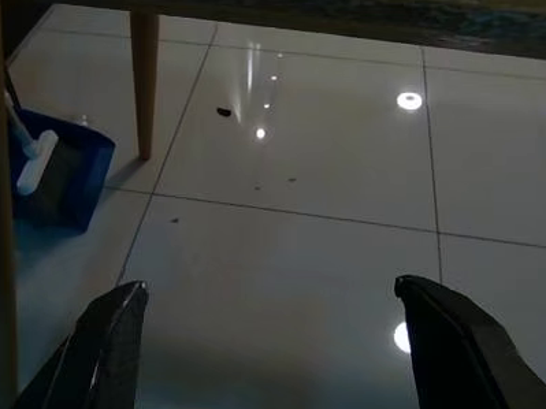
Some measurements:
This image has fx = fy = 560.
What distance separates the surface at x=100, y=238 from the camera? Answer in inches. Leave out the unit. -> 42.4
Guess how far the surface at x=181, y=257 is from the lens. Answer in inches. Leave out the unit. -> 41.6
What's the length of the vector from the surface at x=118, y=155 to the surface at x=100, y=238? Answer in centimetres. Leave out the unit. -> 23.9
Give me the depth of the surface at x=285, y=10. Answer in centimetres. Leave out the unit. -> 21.2
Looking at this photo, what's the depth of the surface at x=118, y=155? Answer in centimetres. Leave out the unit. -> 123.8
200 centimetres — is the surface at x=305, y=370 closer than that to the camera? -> Yes.
